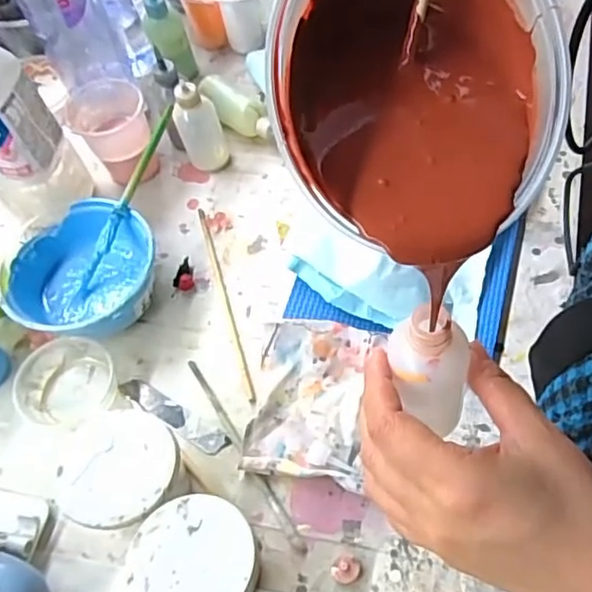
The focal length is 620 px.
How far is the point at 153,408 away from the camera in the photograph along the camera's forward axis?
492 mm

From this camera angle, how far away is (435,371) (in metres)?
0.248

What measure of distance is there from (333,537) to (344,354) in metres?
0.135

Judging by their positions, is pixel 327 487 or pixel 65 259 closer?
pixel 327 487

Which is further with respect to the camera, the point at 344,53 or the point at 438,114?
the point at 344,53

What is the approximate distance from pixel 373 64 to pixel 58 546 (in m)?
0.384

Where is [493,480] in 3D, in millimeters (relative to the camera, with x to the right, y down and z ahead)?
(73, 68, 217)

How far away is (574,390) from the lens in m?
0.331

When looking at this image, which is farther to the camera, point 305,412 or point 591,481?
point 305,412

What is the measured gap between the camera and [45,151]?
20.68 inches

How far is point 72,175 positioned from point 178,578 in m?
0.368

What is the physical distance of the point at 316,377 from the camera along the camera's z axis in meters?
0.481

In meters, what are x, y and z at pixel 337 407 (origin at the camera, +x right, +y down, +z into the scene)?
(0.033, 0.085, 0.467)

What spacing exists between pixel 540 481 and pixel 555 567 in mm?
30

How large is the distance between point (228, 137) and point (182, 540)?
15.40 inches

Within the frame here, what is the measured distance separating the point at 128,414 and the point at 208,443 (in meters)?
0.077

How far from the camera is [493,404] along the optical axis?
0.253 meters

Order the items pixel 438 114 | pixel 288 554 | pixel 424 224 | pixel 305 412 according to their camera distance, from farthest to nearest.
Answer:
pixel 305 412, pixel 288 554, pixel 438 114, pixel 424 224

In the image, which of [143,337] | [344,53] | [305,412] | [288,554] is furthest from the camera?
[143,337]

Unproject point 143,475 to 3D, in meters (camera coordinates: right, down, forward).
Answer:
(-0.091, 0.111, 0.394)

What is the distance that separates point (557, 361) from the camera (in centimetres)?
35.2

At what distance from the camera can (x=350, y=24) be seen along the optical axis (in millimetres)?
249

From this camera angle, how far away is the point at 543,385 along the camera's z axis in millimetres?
366
